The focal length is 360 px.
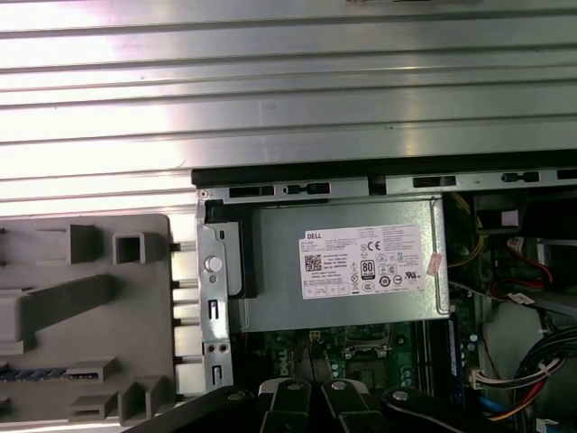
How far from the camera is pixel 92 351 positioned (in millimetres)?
368

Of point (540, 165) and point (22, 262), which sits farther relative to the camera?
point (22, 262)

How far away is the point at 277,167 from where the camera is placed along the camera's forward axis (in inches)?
8.50

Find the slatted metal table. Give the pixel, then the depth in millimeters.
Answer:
[288, 81], 389 millimeters

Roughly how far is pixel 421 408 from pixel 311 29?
396mm

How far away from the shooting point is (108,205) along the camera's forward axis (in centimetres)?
38.0

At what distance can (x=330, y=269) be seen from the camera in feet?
0.734

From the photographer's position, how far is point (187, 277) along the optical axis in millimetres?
378

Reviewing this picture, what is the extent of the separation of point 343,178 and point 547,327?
0.870 ft

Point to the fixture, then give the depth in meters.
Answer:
[82,308], 0.321 meters

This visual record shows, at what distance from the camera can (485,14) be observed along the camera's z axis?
0.396m

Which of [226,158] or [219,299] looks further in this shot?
[226,158]

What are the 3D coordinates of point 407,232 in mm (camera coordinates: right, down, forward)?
(75, 7, 225)

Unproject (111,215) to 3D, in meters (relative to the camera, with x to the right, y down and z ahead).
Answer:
(-0.190, -0.006, 0.380)

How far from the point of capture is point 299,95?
15.31 inches

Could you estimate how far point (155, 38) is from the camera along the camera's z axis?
38.7cm

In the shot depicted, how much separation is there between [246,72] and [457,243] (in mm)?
293

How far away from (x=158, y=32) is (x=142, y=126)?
10.6 centimetres
